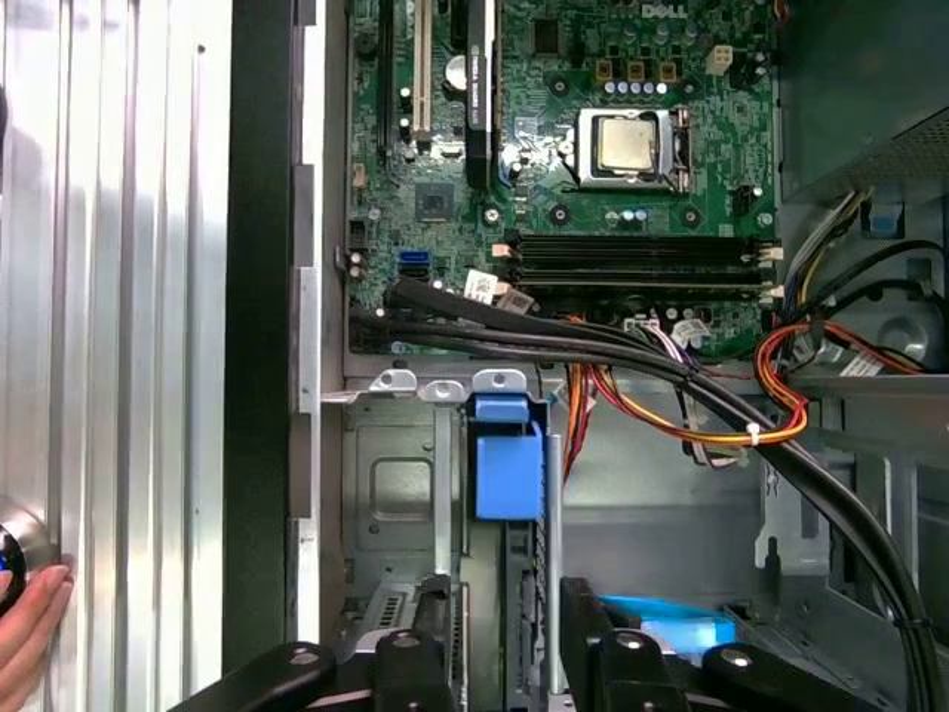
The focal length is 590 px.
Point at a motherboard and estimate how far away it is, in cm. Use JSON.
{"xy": [561, 156], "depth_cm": 33.5}
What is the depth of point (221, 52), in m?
0.35
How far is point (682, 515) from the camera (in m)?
0.34
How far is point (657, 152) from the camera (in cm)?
32.9
